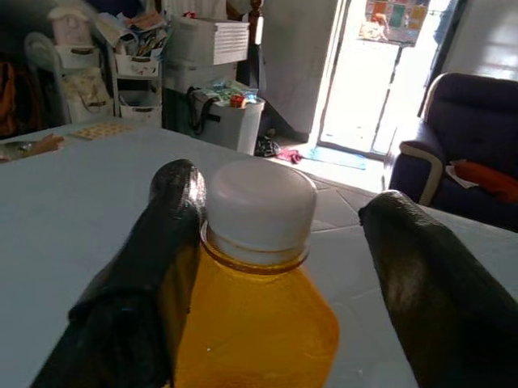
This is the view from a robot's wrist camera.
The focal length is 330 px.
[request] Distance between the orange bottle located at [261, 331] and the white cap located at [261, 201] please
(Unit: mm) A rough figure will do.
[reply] about 42 mm
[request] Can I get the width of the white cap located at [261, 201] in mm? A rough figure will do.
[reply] about 26 mm
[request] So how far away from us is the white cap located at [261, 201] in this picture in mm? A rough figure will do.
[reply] about 75 mm
